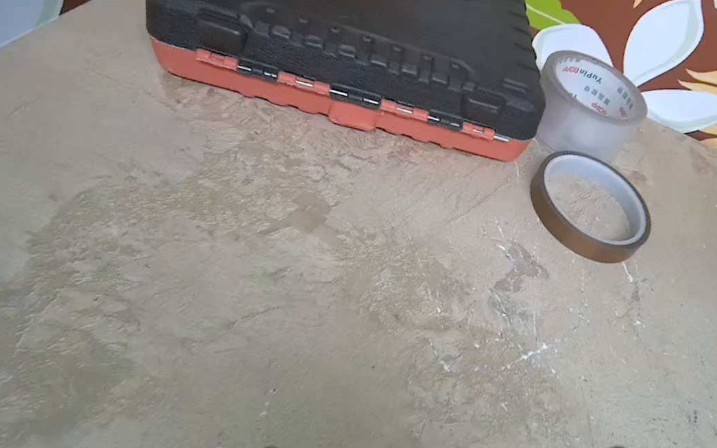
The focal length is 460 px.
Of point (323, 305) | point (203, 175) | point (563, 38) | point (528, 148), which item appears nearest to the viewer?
point (323, 305)

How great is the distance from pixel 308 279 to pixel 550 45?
0.378 meters

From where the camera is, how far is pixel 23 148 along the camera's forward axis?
0.286 m

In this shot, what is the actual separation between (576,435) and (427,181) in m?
0.175

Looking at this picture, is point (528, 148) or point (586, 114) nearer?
point (586, 114)

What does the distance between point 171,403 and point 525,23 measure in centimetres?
35.6

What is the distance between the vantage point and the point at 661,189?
0.364m

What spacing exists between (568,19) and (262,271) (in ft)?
1.296

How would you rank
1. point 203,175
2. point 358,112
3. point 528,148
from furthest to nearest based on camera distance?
point 528,148 → point 358,112 → point 203,175

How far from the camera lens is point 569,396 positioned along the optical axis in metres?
0.238

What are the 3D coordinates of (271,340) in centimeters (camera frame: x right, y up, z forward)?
(-3.9, -5.3, 23.8)

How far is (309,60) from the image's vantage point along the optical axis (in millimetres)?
304

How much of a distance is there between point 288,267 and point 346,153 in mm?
95

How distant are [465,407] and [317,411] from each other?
0.238 ft

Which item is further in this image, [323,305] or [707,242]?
[707,242]

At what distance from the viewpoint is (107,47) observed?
34.8 cm

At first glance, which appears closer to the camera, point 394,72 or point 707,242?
point 394,72

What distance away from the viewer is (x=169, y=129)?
1.024ft

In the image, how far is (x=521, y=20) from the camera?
37.4cm

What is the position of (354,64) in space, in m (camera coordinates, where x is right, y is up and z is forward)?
(0.001, 0.096, 0.300)

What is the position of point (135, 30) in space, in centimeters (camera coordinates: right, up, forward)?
(-15.4, 13.0, 36.4)

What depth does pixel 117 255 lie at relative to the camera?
25.5 cm

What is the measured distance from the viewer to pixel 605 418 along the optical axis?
0.767 feet
